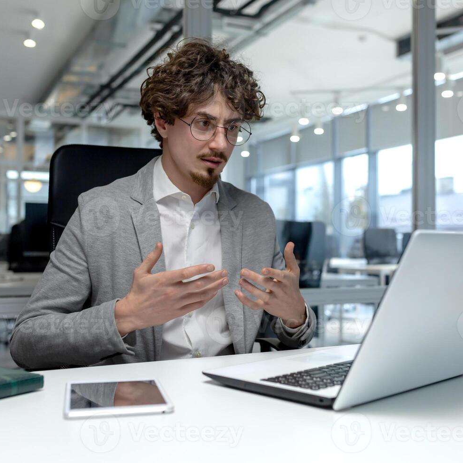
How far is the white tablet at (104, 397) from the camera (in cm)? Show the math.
Edges: (64, 410), (173, 406)
Real span: about 14.7 cm
Span in the image = sqrt((173 - 64)^2 + (410 - 406)^2) = 109 px
Focal length: about 560 px
Distance = focal length * real span / span in the image = 560 * 14.7 / 109 = 75.5 cm
